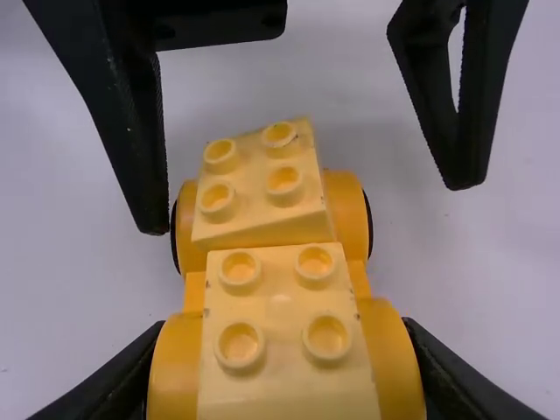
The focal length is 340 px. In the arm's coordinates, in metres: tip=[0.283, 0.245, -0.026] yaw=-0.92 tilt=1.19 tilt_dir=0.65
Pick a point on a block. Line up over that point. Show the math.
Block: pixel (261, 190)
Going straight down, the gripper lands at: (283, 339)
Offset right in the image ≈ -0.006 m
Offset up in the image ≈ 0.026 m
Image right, in the arm's axes = (cos(yaw), sin(yaw)) = (cos(-0.92), sin(-0.92)) = (0.606, -0.796)
Image up, in the arm's axes = (-sin(yaw), cos(yaw)) = (0.796, 0.606)
Move = offset right * image right + offset up * image up = -0.006 * (0.606, -0.796) + 0.026 * (0.796, 0.606) = (0.017, 0.021) m
New position = tip + move = (0.283, 0.245) + (0.017, 0.021) = (0.300, 0.266) m
Length of the move = sqrt(0.017^2 + 0.021^2) = 0.027 m
Lined up already (within 0.02 m)? 0.027 >= 0.02, so no
